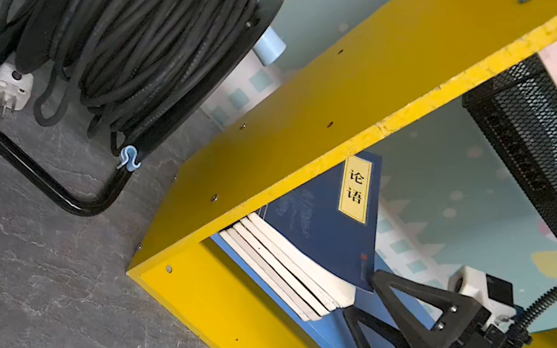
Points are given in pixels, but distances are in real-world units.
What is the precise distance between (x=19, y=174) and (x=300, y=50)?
17.87 inches

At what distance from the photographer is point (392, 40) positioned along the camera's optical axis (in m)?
0.380

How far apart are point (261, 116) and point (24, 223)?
0.918 ft

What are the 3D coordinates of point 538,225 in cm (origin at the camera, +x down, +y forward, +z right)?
(8.9, 83.2, 42.5)

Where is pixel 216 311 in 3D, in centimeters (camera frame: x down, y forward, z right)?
(16.5, 52.1, -8.1)

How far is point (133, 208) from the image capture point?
497 millimetres

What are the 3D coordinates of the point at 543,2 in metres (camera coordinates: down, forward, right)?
(-0.084, 0.272, 0.135)

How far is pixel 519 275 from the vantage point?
90.2 cm

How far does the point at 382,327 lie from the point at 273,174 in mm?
197

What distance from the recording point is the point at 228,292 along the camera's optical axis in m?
0.552

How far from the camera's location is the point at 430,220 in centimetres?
85.2

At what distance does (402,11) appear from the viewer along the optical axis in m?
0.412

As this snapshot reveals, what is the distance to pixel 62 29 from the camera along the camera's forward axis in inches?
12.52

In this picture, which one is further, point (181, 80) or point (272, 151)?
point (272, 151)

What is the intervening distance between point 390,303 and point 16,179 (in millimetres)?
373

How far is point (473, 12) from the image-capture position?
1.050 ft

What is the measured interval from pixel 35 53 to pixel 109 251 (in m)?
0.211

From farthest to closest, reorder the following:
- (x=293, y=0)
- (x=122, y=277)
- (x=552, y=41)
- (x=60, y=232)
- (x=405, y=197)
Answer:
(x=405, y=197) → (x=293, y=0) → (x=122, y=277) → (x=60, y=232) → (x=552, y=41)

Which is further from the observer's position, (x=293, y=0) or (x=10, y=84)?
(x=293, y=0)

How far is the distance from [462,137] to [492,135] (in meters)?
0.219

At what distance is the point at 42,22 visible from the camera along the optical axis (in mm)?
302

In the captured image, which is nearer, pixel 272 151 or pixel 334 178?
pixel 272 151

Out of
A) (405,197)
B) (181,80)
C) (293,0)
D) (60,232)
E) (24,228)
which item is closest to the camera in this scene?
(181,80)
